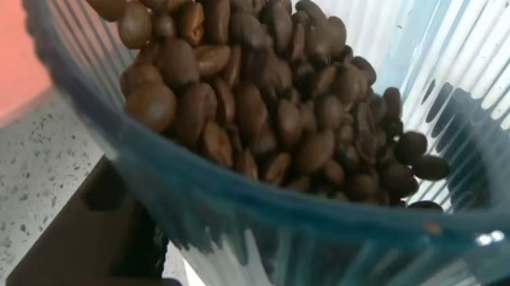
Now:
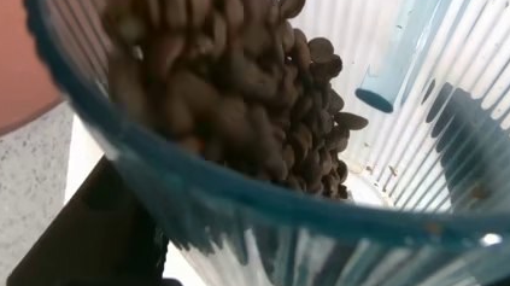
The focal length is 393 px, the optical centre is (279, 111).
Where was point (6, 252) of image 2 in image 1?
hidden
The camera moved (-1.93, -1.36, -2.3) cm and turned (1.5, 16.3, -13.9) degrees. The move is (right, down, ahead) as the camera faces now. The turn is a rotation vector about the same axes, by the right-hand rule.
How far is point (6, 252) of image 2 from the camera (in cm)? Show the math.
Same point in image 1: hidden, so can't triangulate
Estimated depth ≈ 23.6 cm
